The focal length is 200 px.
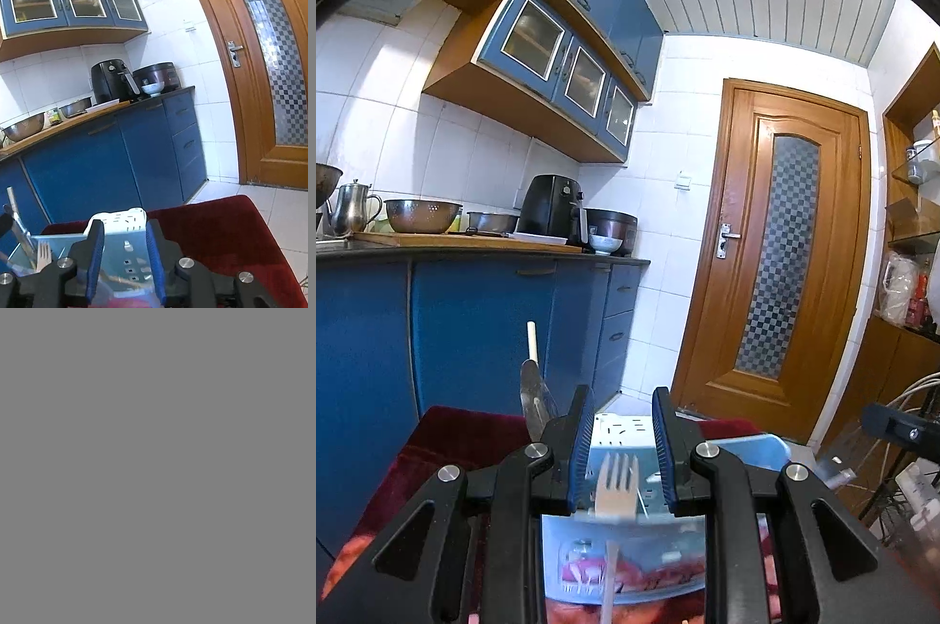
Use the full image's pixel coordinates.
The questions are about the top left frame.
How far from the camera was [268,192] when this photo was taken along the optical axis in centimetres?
130.9

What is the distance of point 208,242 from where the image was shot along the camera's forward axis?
0.345 m

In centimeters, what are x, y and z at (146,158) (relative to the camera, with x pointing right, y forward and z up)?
(-3.8, 109.1, -2.6)

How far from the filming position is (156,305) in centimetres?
18.7

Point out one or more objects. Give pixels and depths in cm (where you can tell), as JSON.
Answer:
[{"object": "fork", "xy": [43, 257]}, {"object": "holder", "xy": [120, 221], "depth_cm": 33.1}, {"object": "red cloth", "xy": [215, 235], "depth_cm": 35.8}]

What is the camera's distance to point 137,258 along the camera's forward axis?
0.231 metres

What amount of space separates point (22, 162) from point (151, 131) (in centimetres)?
70.2

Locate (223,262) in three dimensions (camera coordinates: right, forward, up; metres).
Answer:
(0.123, 0.290, -0.177)

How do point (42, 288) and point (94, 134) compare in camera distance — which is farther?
point (94, 134)

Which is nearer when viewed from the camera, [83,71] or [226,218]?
[226,218]

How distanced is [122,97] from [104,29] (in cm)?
50.9

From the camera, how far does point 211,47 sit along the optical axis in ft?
4.086

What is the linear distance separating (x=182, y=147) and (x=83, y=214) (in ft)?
2.714

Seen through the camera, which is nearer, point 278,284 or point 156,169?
point 278,284

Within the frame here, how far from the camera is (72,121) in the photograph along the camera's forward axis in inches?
28.76

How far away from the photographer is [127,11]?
4.082 feet

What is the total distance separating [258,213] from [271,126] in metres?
1.069

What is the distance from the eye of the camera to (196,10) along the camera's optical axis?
1.163 meters
